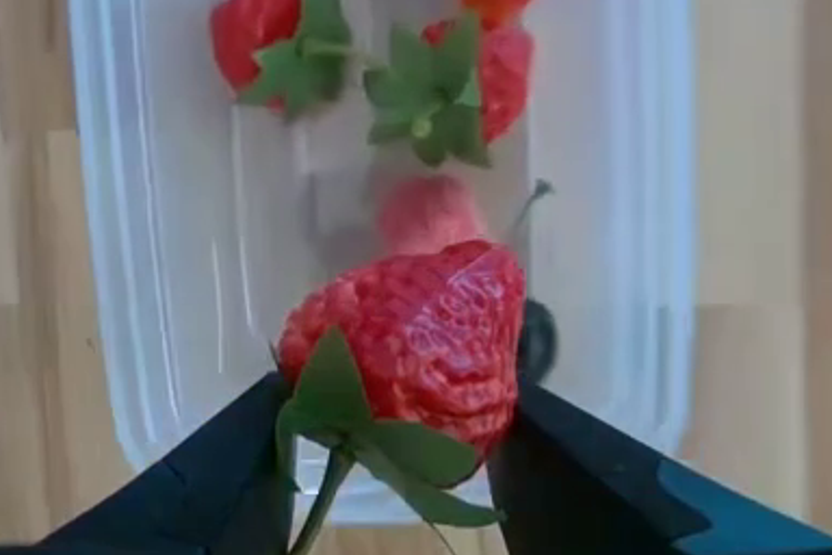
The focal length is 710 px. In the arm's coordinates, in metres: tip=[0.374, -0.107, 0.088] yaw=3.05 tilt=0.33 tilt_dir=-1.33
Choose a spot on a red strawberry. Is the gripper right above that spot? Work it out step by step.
Red strawberry: pixel (414, 341)
Spot straight below the gripper: (401, 400)
Gap right in the picture ≈ 0.002 m
Gap up in the picture ≈ 0.013 m
Picture right, in the arm's axes = (cos(yaw), sin(yaw)) = (cos(3.05), sin(3.05)) = (-0.996, 0.091)
Picture up, in the arm's axes = (-sin(yaw), cos(yaw)) = (-0.091, -0.996)
Move = gap right · picture right + gap up · picture up = 0.002 · (-0.996, 0.091) + 0.013 · (-0.091, -0.996) = (-0.003, -0.013) m
Goal = tip + move = (0.374, -0.107) + (-0.003, -0.013) = (0.371, -0.120) m
Length of the move = √((-0.003)² + (-0.013)²) = 0.013 m
Lined up (within 0.02 m)? 0.013 < 0.02, so yes
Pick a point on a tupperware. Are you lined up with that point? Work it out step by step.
Tupperware: pixel (371, 191)
Spot straight below the gripper: (401, 400)
Gap right in the picture ≈ -0.011 m
Gap up in the picture ≈ 0.039 m
Picture right, in the arm's axes = (cos(yaw), sin(yaw)) = (cos(3.05), sin(3.05)) = (-0.996, 0.091)
Picture up, in the arm's axes = (-sin(yaw), cos(yaw)) = (-0.091, -0.996)
Move = gap right · picture right + gap up · picture up = -0.011 · (-0.996, 0.091) + 0.039 · (-0.091, -0.996) = (0.007, -0.040) m
Goal = tip + move = (0.374, -0.107) + (0.007, -0.040) = (0.381, -0.147) m
Length of the move = √(0.007² + (-0.040)²) = 0.041 m
Lined up (within 0.02 m)? 0.041 ≥ 0.02, so no
